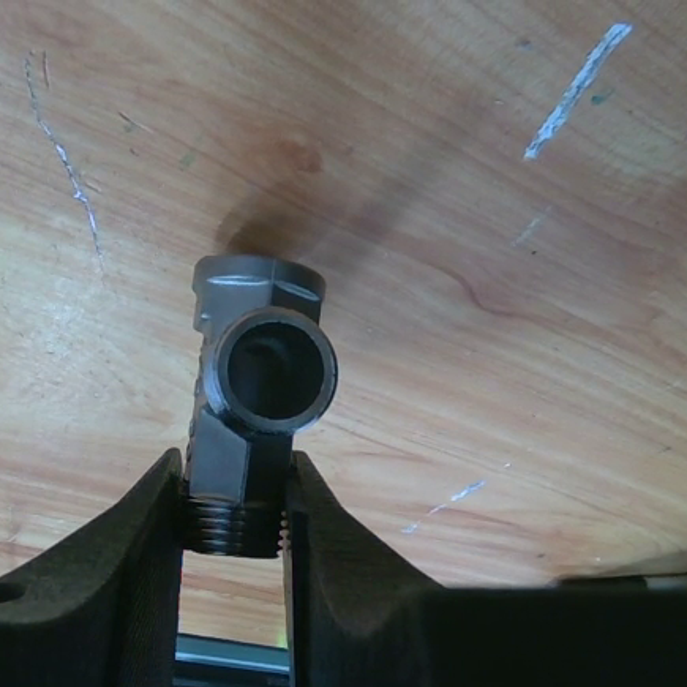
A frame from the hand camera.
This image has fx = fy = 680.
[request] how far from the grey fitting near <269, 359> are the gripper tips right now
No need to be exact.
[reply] roughly 4 cm
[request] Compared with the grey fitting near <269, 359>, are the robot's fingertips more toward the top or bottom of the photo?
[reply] bottom
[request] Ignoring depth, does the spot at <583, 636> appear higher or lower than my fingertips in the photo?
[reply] lower
